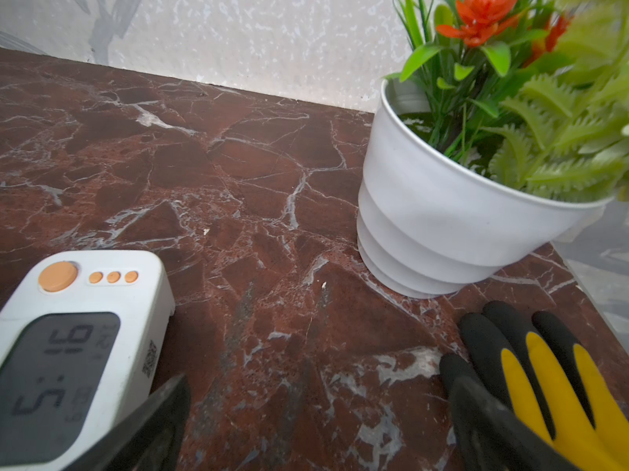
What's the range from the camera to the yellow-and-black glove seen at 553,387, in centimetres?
15.3 centimetres
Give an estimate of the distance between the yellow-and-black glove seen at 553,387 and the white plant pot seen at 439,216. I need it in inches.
4.8 inches
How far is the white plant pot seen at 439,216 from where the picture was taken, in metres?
0.131 metres
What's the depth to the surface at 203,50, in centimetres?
36.8 centimetres
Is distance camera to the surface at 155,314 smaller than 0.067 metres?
no
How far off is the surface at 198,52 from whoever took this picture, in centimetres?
37.0 centimetres
